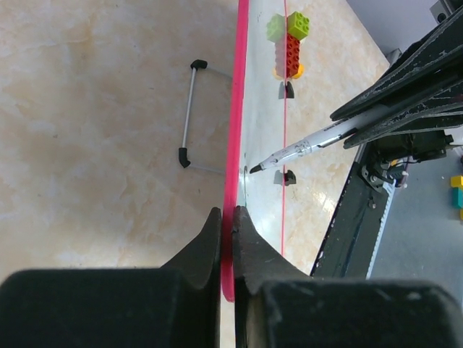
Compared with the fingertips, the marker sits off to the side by 6.0 cm to the right.
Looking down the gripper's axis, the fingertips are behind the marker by 4.6 cm.
